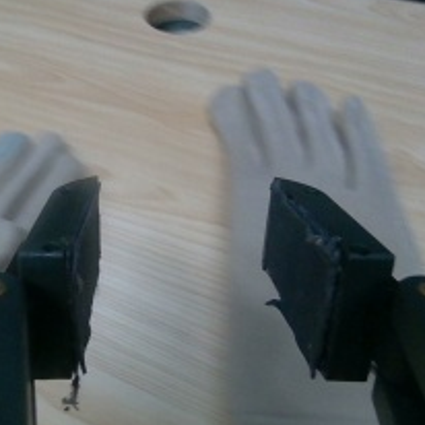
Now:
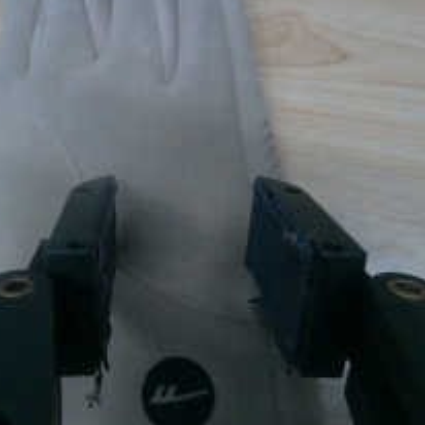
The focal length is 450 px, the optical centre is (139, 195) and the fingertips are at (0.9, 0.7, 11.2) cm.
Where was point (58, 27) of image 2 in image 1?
[281, 148]
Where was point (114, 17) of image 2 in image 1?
[311, 145]
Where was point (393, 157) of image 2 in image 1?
out of view
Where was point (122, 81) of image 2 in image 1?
[324, 184]
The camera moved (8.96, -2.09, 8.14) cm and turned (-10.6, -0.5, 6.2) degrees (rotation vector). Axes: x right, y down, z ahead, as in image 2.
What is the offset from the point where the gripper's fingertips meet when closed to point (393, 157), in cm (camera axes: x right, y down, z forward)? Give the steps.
Same point in image 1: out of view, so can't triangulate
Depth by eye: about 12.5 cm
Right of the camera = (x - centre x) * depth / focal length = (393 - 139) * 12.5 / 450 = 7.1 cm
Down from the camera = (y - centre y) * depth / focal length = (157 - 195) * 12.5 / 450 = -1.1 cm
Offset = (right, down, depth) - fingertips = (7.1, -1.1, 12.5) - (0.9, 0.7, 11.2) = (6.2, -1.8, 1.3) cm
Between the fingers? no
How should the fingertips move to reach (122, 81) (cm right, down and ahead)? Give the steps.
Same point in image 1: (324, 184)
Lens distortion: small
Without the rotation = (324, 184) rotated by (10.6, 0.5, -6.2) degrees = (327, 78)
Disparity in x = 327 - 122 = 205 px
Pixels from centre = 327 - 139 = 188 px
Depth = (focal length * move right - pixels from centre * move ahead) / disparity = (450 * 8.96 - 188 * 8.14) / 205 = (4032 - 1530.32) / 205 = 2501.68 / 205 = 12.2 cm
Right of the camera = (x - centre x) * depth / focal length = (122 - 139) * 12.2 / 450 = -0.5 cm
Down from the camera = (y - centre y) * depth / focal length = (81 - 195) * 12.2 / 450 = -3.1 cm
Offset = (right, down, depth) - fingertips = (-0.5, -3.1, 12.2) - (0.9, 0.7, 11.2) = (-1.4, -3.8, 1.0) cm
Between the fingers? no
